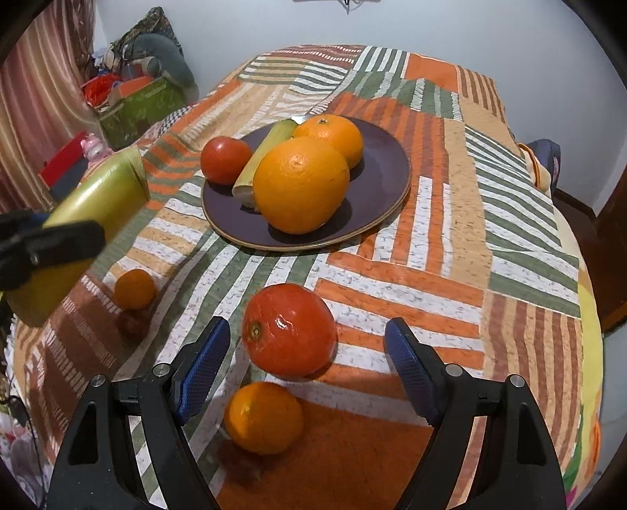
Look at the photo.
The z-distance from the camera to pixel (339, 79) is 13.8 inches.
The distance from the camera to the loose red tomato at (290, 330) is 3.9 inches.
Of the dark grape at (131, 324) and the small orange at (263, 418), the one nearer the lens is the small orange.
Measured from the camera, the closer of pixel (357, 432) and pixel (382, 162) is pixel (357, 432).
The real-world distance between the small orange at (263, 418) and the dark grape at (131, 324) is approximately 4.6 inches.
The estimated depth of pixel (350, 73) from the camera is 14.1 inches.
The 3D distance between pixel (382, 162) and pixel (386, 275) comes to 4.5 inches.
